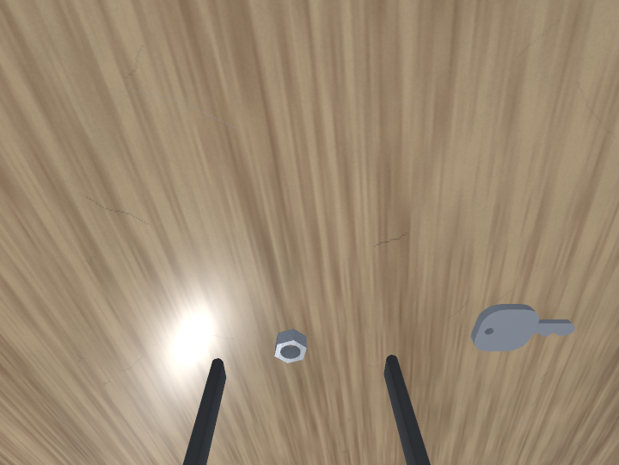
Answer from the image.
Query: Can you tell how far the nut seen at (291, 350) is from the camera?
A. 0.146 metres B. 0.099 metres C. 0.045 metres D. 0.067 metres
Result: A
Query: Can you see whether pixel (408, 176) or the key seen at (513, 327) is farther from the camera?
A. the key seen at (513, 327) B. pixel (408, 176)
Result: A
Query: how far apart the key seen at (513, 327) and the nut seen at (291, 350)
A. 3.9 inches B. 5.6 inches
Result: A
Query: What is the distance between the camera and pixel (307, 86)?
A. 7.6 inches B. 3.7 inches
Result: B
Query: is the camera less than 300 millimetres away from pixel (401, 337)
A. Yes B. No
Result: A
